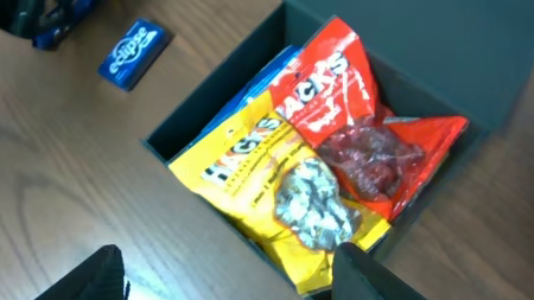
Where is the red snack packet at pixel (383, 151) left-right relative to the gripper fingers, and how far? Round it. Maybe 5 inches to the right.
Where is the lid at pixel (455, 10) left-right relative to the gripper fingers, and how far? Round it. Maybe 10 inches to the right.
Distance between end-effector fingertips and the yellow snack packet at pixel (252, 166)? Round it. Approximately 8 inches.
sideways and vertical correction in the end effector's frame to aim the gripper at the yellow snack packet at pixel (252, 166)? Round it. Shift 1 inch to the right and 3 inches down.
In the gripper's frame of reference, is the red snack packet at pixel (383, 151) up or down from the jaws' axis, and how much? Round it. For the arm to point straight at the red snack packet at pixel (383, 151), its up/down shift in the tool frame is 3 inches down.
